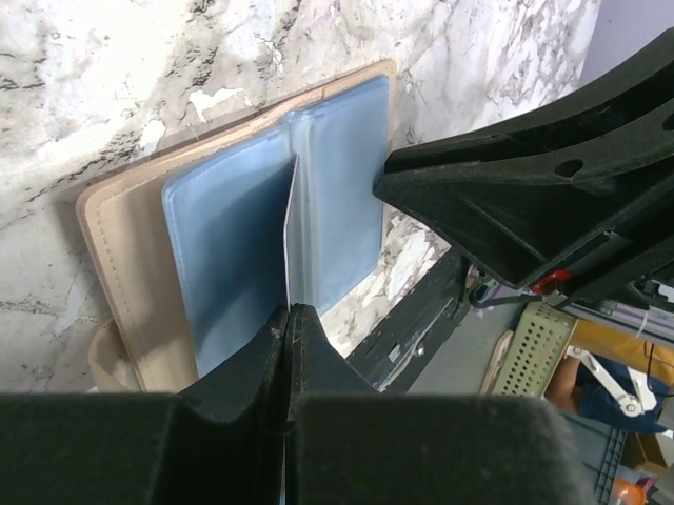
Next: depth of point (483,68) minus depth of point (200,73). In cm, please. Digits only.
18.6

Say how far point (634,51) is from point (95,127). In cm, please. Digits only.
69.8

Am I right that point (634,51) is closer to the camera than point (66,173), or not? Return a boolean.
False

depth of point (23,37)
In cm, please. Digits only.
9.0

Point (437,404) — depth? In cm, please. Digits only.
3.3

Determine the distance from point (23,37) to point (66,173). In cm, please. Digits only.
3.0

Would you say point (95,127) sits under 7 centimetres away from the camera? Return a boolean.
False

